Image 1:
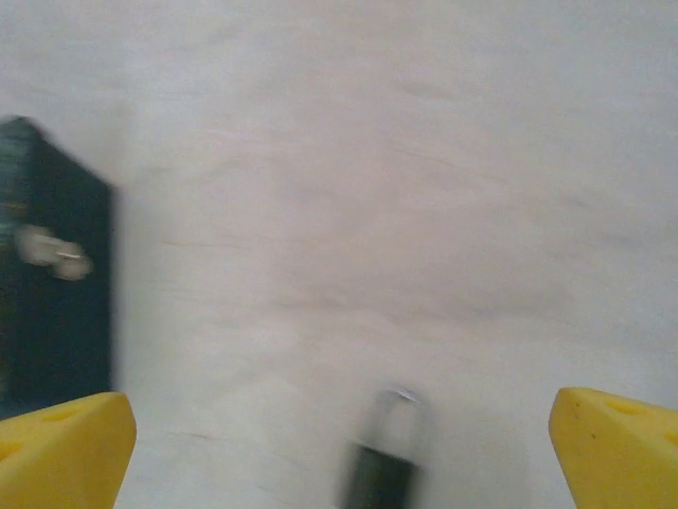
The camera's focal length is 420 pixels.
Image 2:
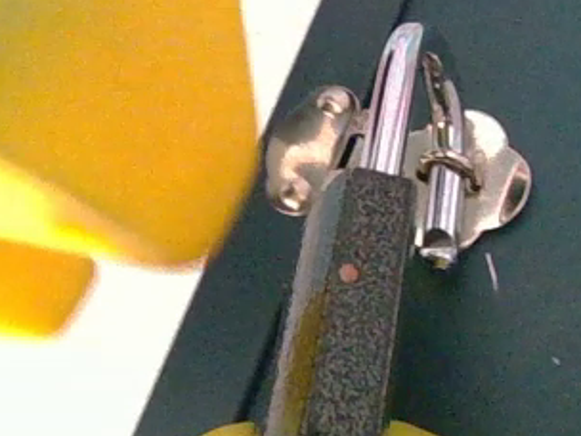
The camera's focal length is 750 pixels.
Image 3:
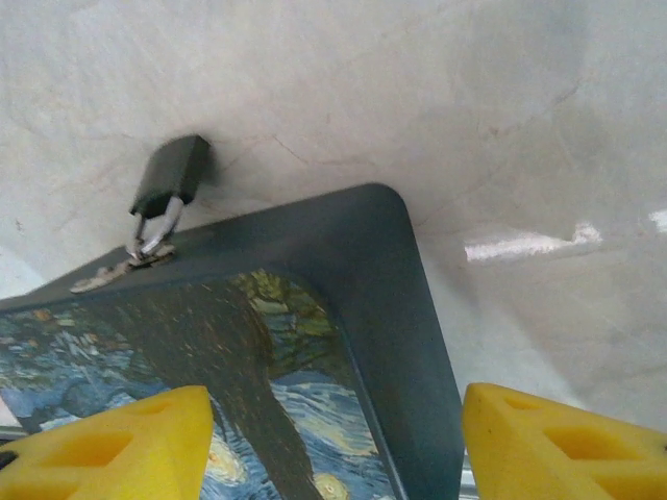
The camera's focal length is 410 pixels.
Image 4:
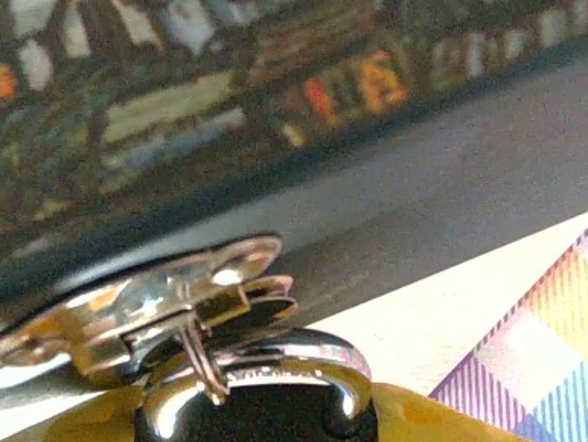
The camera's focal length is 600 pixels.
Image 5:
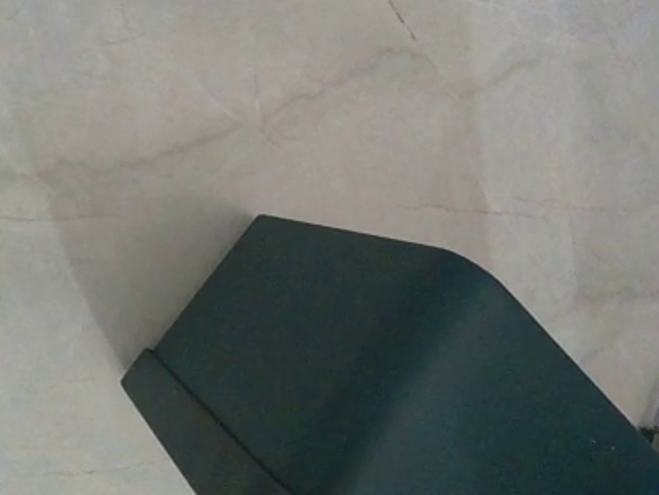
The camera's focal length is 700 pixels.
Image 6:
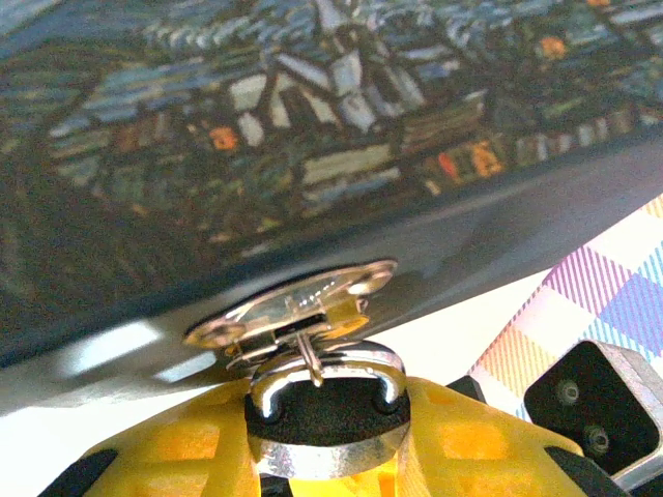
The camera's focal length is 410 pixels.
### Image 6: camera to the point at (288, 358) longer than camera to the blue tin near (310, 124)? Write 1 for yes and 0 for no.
1

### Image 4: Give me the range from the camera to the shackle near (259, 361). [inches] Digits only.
2.9

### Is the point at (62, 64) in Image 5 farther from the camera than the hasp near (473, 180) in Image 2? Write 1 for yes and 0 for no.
1

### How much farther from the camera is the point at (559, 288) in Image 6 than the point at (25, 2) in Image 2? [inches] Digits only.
24.8

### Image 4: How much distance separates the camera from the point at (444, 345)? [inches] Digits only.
24.9

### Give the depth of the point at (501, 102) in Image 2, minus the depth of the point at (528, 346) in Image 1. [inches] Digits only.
-3.6

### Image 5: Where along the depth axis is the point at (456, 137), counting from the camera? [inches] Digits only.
11.2

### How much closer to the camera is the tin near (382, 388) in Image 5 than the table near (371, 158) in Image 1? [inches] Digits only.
4.8

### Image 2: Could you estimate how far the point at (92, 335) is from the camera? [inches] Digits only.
11.9

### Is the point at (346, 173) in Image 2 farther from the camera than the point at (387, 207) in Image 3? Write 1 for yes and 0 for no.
0

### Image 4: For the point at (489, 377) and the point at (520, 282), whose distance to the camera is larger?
point at (489, 377)

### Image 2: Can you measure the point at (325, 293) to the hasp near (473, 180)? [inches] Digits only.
1.5

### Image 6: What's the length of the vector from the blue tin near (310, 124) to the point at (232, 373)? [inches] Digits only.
2.4

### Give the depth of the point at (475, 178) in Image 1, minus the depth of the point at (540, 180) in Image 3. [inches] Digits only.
4.5

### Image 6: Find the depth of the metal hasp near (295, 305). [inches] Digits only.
2.4

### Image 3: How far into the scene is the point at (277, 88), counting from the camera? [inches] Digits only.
5.8

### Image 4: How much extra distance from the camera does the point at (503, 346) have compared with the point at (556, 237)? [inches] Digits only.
5.6

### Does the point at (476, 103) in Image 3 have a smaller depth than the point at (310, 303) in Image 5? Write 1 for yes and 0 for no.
1

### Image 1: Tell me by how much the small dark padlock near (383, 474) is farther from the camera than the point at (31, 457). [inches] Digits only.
5.0

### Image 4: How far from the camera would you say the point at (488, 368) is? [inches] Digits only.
30.0

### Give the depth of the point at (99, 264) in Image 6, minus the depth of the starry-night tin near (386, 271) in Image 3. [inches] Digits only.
-2.6

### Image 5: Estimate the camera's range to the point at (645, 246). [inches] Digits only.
13.5

